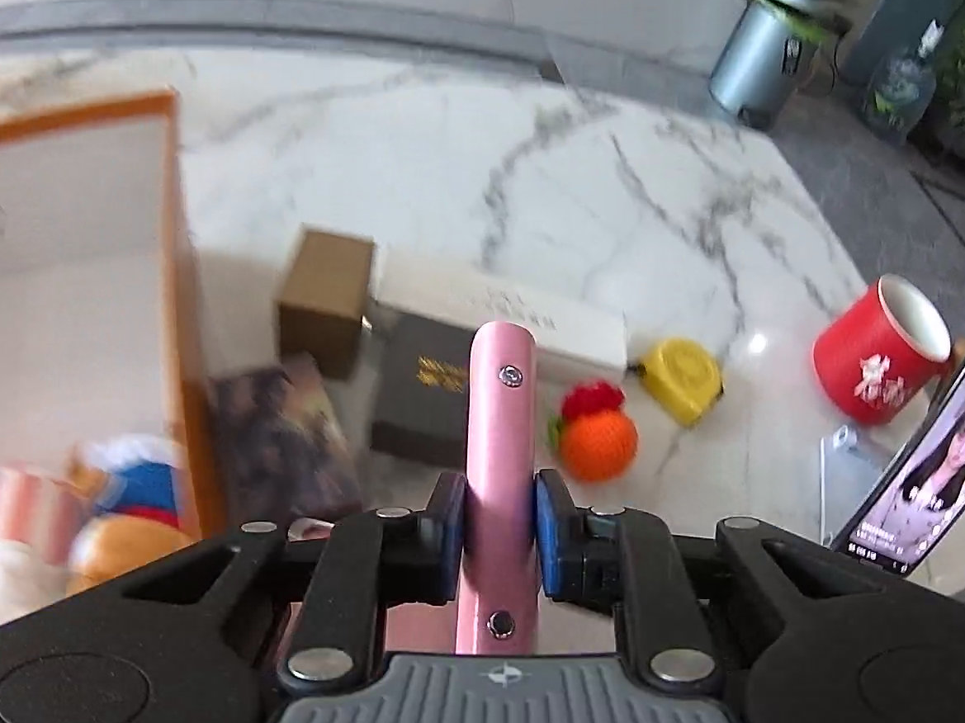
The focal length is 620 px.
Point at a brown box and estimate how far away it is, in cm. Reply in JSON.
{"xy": [324, 302], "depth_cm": 28.8}
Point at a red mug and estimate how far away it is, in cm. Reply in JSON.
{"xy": [882, 351], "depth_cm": 37.5}
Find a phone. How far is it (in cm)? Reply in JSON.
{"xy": [931, 454], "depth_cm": 28.2}
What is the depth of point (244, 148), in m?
0.427
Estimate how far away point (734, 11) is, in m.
1.633
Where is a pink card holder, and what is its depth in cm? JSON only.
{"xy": [499, 413], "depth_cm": 14.6}
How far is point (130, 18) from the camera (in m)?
1.229
